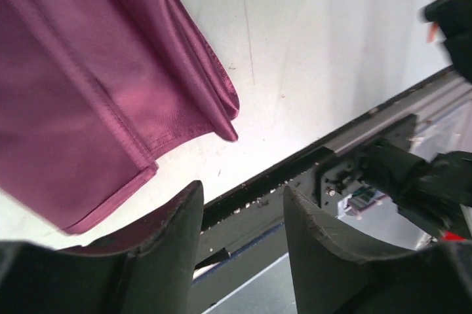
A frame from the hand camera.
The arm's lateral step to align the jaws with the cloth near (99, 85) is 8.8 cm left.
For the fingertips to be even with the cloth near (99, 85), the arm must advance 6.3 cm.
